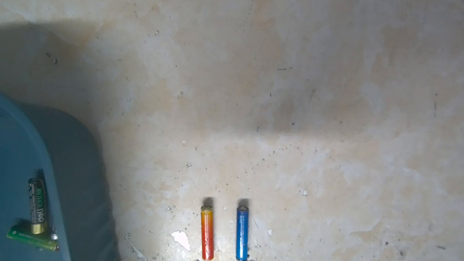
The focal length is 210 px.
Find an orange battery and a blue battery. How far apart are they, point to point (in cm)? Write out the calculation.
Orange battery: pixel (206, 209), depth ≈ 17.3 cm
Blue battery: pixel (241, 211), depth ≈ 17.3 cm
Offset in the image plane ≈ 2.9 cm
Depth offset = 17.3 - 17.3 = 0.0 cm
Distance = sqrt(offset in the image plane^2 + depth offset^2) = sqrt(2.9^2 + 0.0^2) = 2.9 cm
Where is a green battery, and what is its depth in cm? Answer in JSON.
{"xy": [17, 233], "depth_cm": 17.6}
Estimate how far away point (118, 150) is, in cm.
17.7
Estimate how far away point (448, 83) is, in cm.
16.5
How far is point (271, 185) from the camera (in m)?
0.177
